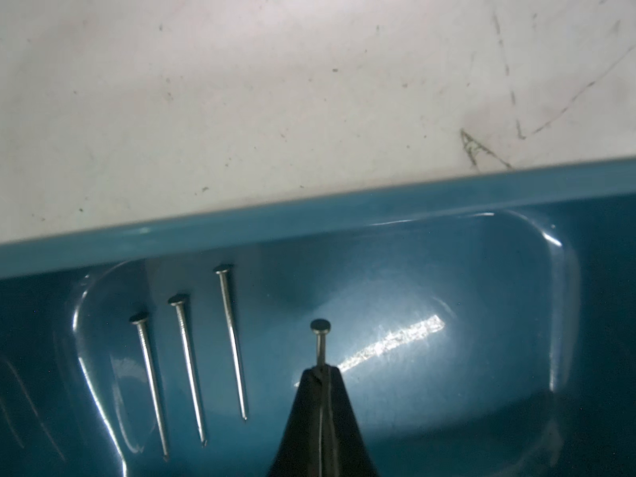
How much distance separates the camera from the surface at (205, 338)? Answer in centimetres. Roughly 12.1 cm.
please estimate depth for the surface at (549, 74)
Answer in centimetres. That's 9.9 cm.
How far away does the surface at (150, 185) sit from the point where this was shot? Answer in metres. It's about 0.109 m away.
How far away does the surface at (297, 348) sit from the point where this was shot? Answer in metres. Somewhere near 0.123 m.
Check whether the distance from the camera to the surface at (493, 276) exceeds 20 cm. No
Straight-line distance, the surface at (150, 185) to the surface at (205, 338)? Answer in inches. About 2.6 in, straight-line.
